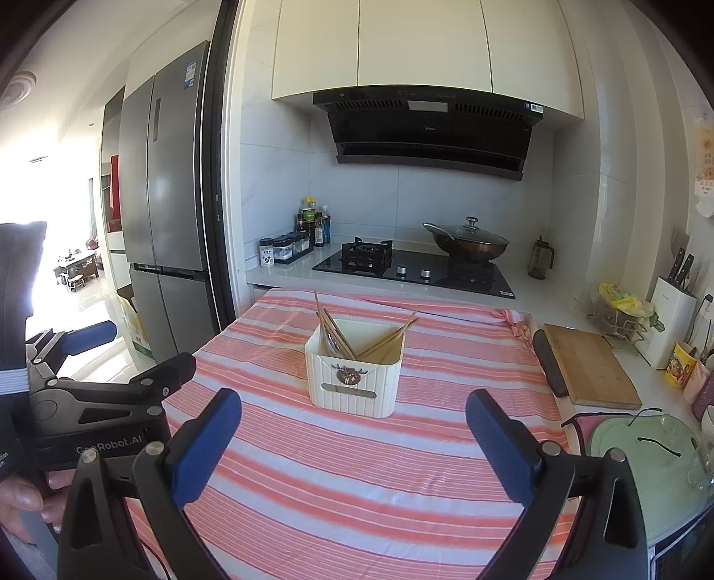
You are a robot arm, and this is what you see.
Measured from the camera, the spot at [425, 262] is 116 cm away.
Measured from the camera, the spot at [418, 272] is 102 cm away.
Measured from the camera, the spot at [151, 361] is 168 cm away.
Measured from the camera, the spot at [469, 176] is 113 cm away.
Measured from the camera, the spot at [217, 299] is 104 cm away.
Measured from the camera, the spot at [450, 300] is 81 cm away.
